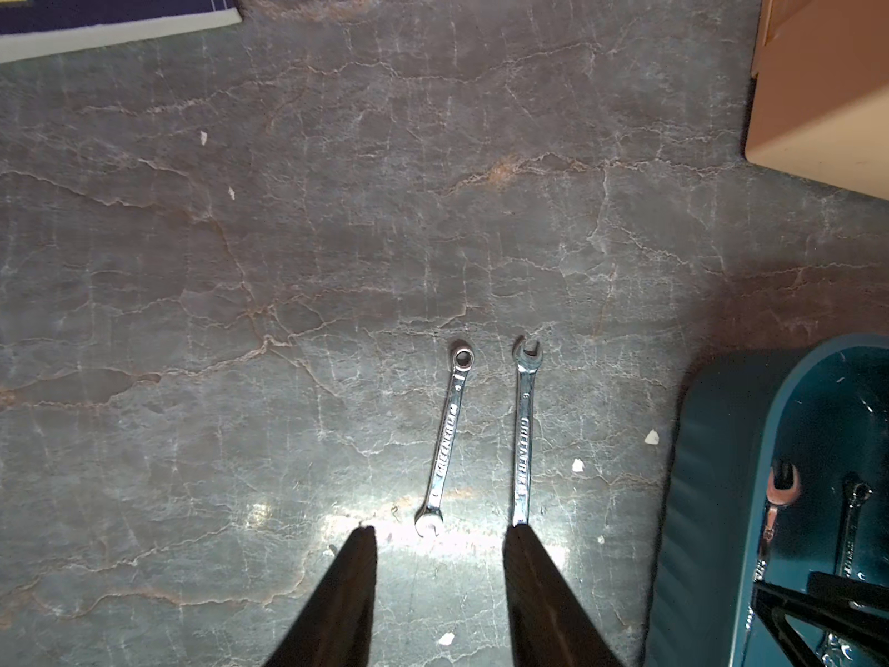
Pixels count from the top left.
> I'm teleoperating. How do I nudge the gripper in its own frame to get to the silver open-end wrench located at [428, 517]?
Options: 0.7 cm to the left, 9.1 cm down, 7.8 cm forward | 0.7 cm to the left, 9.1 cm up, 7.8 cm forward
0.7 cm to the left, 9.1 cm down, 7.8 cm forward
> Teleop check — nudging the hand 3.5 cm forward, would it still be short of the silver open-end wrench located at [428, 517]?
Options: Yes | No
Yes
